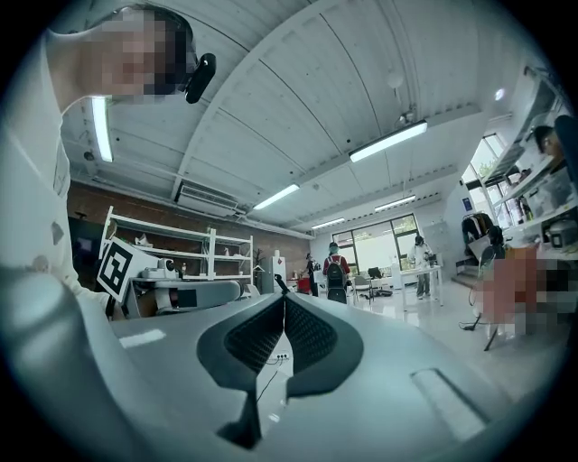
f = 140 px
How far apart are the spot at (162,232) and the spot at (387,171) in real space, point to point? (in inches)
Close to 197.4in.
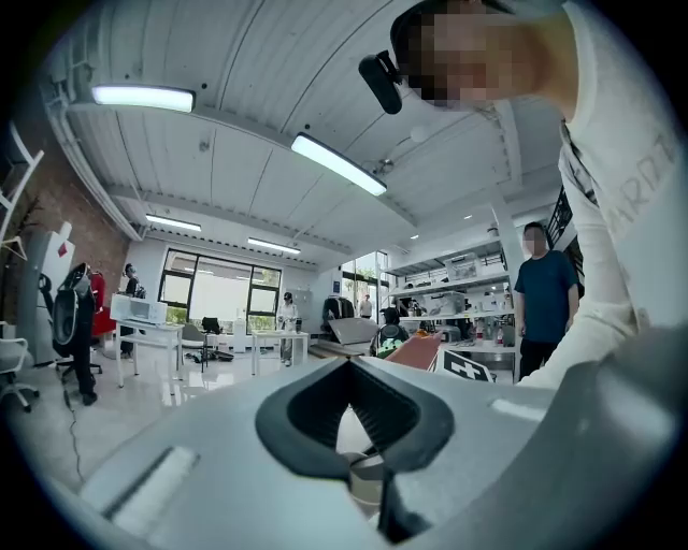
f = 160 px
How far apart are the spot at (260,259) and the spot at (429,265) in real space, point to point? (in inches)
Close to 180.8in.
